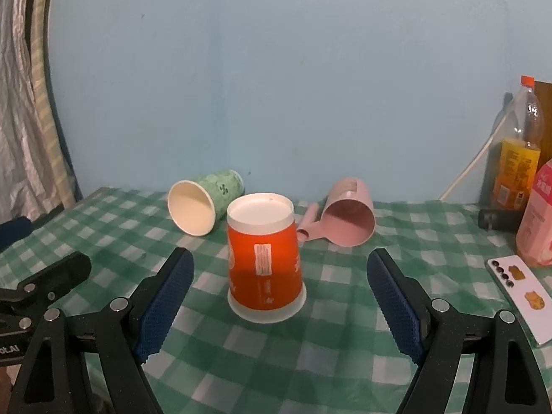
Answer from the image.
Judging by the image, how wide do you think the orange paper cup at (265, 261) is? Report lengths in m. ~0.063 m
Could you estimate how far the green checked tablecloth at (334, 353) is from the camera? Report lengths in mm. ~192 mm
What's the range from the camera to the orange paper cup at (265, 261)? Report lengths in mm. ~208 mm
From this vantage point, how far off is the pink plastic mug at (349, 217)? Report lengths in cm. ~38.3 cm
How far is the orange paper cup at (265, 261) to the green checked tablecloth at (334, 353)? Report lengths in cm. ~10.6 cm
